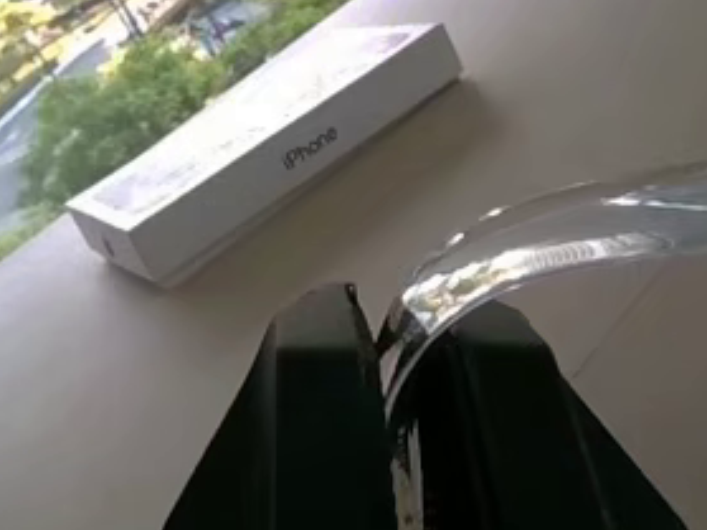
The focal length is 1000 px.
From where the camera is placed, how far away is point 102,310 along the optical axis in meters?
0.42

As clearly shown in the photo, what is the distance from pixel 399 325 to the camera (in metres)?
0.09

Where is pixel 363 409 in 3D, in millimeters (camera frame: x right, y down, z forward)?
(1, 11, 74)

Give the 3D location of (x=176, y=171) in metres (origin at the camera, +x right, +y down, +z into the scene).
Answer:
(-0.079, -0.042, 0.443)

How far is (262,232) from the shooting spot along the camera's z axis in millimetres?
412

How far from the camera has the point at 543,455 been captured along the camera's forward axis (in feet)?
0.23

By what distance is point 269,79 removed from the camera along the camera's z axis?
1.620ft

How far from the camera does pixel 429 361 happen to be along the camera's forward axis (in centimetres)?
8.3

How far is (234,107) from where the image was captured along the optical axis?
48.8 centimetres

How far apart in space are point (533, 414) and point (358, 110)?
384mm

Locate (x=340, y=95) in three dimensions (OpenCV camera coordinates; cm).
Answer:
(-0.6, -7.6, 44.4)

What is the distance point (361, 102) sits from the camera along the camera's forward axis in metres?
0.45

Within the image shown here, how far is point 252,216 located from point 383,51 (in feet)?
0.33

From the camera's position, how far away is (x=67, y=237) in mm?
516
